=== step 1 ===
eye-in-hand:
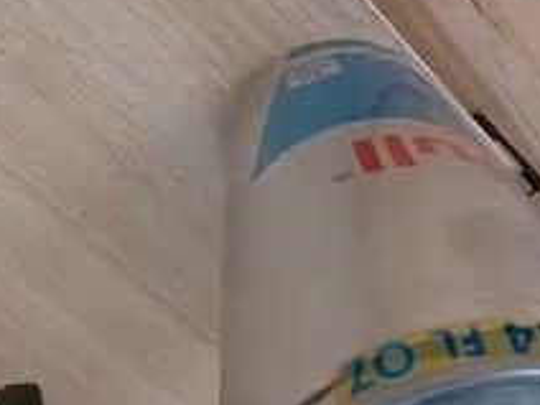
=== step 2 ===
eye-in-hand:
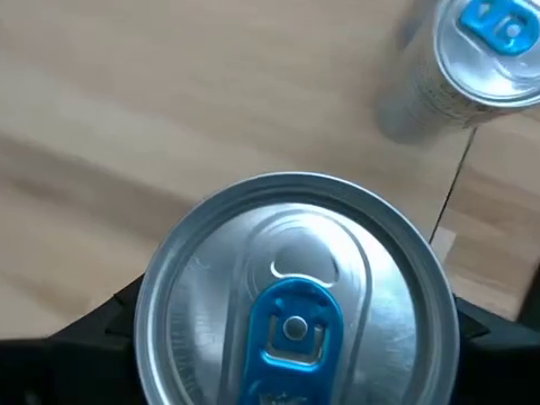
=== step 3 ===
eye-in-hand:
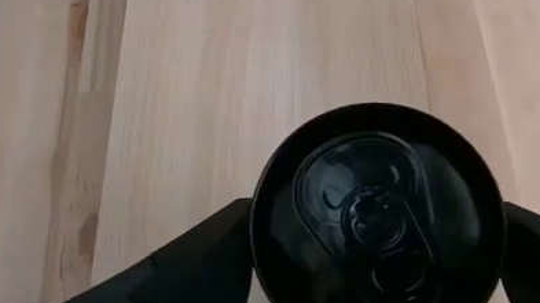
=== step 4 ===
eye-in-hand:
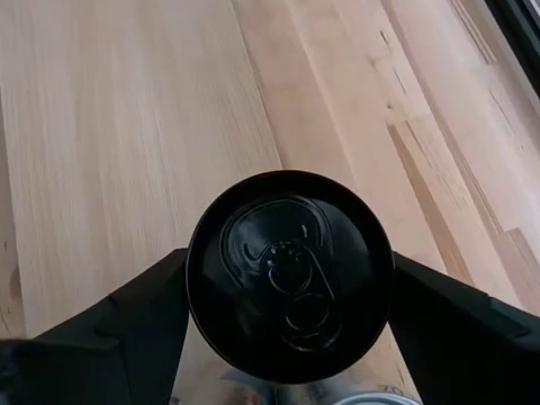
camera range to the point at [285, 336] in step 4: 9 cm
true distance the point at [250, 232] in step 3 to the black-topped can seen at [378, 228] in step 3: 3 cm
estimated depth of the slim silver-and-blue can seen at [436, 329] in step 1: 8 cm
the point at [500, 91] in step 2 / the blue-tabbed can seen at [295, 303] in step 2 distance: 11 cm
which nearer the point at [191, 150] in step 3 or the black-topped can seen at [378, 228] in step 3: the black-topped can seen at [378, 228] in step 3
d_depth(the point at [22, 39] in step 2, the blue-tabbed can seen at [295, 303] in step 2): 23 cm
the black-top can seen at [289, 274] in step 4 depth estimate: 10 cm
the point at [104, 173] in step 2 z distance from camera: 34 cm
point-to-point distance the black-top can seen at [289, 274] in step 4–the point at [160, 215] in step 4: 18 cm
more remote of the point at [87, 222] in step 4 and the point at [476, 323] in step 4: the point at [87, 222] in step 4
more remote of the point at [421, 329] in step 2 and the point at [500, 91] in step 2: the point at [500, 91] in step 2
